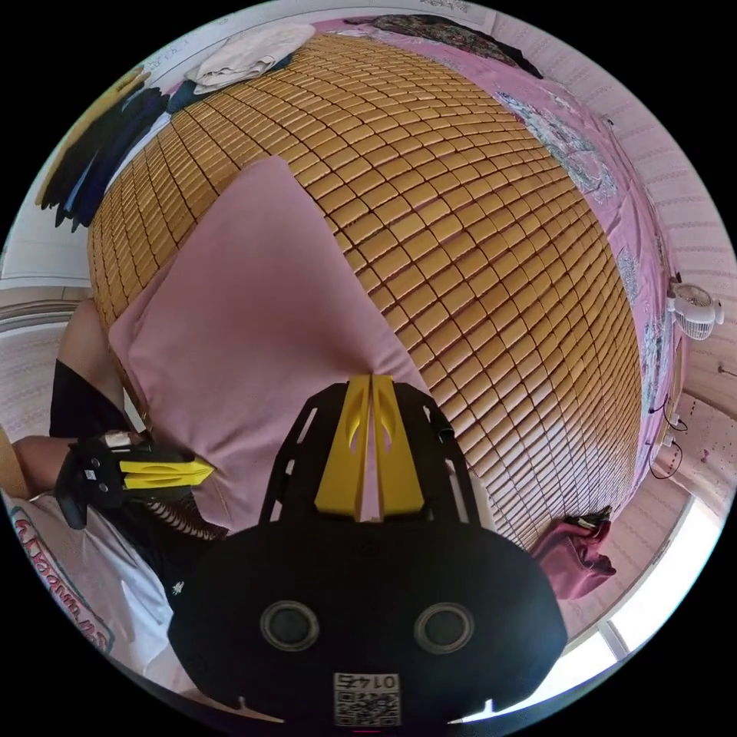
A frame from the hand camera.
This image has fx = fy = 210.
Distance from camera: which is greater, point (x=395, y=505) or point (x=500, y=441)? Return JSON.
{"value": "point (x=500, y=441)"}
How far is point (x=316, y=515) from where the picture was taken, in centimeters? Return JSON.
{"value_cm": 6}
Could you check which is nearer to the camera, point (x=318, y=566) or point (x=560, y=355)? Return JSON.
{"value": "point (x=318, y=566)"}
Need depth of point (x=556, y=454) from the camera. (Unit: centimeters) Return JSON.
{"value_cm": 24}
